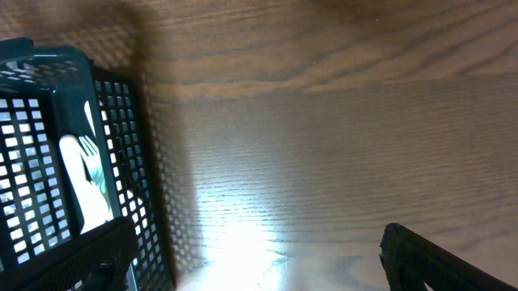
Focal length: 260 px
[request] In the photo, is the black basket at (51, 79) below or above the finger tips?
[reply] The black basket at (51, 79) appears above the finger tips in the photo.
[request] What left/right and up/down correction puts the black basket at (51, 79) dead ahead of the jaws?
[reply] Shift 20.4 cm left and 2.3 cm up.
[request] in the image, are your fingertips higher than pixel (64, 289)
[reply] Yes.
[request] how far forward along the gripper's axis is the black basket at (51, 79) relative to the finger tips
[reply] 18.7 cm.
